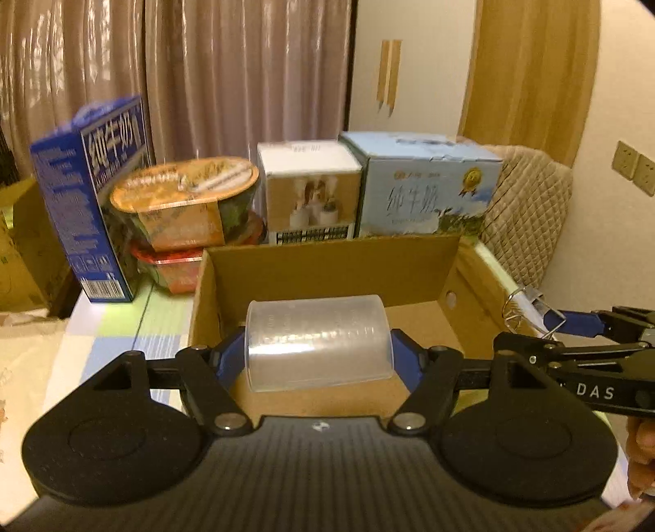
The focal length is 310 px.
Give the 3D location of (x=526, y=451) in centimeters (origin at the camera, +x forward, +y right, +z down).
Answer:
(4.2, 4.2, 3.9)

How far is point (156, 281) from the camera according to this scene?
41.2 centimetres

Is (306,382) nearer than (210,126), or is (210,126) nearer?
(306,382)

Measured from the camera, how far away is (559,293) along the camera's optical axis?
0.77 metres

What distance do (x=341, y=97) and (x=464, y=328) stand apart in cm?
115.1

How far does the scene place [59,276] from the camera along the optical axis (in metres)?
0.84

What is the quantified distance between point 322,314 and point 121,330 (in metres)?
0.38

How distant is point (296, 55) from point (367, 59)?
0.991 ft

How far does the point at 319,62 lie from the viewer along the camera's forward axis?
1129mm

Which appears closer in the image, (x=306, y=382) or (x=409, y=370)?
(x=409, y=370)

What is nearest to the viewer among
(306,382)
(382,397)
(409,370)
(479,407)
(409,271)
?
(479,407)

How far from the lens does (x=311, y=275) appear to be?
37.0cm

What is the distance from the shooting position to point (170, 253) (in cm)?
37.7

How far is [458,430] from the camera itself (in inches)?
2.08

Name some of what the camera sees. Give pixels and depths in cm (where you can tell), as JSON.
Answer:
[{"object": "wire rack", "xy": [528, 307]}, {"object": "white-topped carton", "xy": [311, 192], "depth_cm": 39.9}, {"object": "light blue milk carton", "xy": [426, 188], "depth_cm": 43.6}, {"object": "dark blue milk carton", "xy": [90, 197], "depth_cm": 29.5}, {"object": "open cardboard box", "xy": [328, 262], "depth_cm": 36.2}, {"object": "clear plastic cup", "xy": [317, 342]}]

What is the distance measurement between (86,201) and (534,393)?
43.5cm

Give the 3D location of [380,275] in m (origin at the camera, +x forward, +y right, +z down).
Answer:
(0.392, 0.078, 0.022)

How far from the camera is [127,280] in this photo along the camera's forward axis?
1.302 ft
